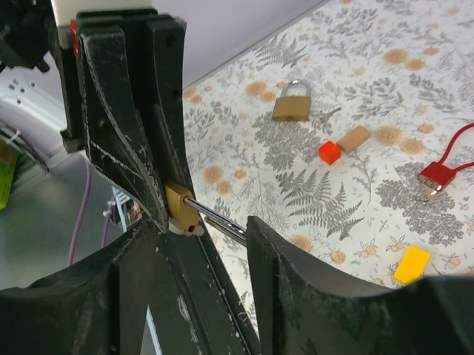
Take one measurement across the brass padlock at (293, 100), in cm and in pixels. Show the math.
True size ≈ 6.5 cm
Edges: (276, 100), (311, 100)
Size in pixels = 311 - 276 = 35 px
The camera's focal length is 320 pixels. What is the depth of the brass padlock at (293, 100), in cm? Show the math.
Distance from the camera = focal length × true size / size in pixels = 320 × 6.5 / 35 = 59.4 cm
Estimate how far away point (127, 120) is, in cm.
18.4
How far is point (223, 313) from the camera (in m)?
0.475
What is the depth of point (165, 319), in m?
0.503
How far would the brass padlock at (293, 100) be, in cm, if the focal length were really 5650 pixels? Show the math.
Distance from the camera = focal length × true size / size in pixels = 5650 × 6.5 / 35 = 1049.3 cm
